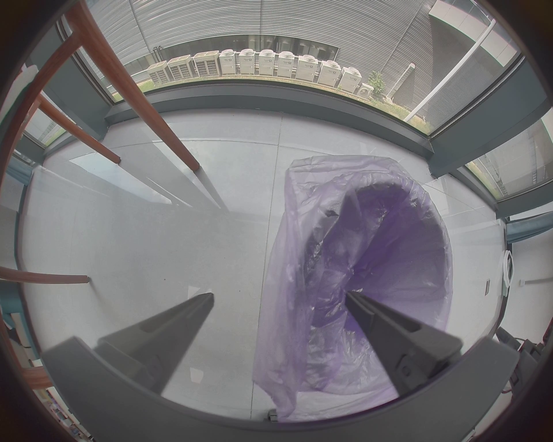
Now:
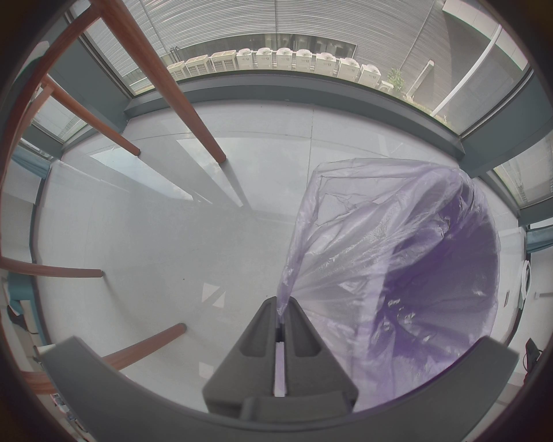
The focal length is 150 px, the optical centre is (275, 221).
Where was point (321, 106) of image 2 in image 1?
[293, 114]
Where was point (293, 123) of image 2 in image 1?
[265, 131]
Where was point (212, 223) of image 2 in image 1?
[189, 225]
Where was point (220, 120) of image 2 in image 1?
[195, 128]
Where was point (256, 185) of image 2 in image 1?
[229, 189]
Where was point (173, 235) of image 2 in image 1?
[154, 238]
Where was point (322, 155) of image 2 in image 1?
[291, 160]
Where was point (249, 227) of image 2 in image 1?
[224, 228]
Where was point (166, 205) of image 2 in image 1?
[147, 209]
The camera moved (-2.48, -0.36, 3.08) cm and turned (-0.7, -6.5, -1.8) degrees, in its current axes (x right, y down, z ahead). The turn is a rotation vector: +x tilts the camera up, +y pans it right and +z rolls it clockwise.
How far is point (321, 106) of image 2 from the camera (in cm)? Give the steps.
Match in image 1: (293, 114)
Lens distortion: too large to triangulate
Depth ≈ 36.6 cm
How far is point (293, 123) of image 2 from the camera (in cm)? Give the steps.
Match in image 1: (265, 131)
Lens distortion: too large to triangulate
Depth ≈ 35.6 cm
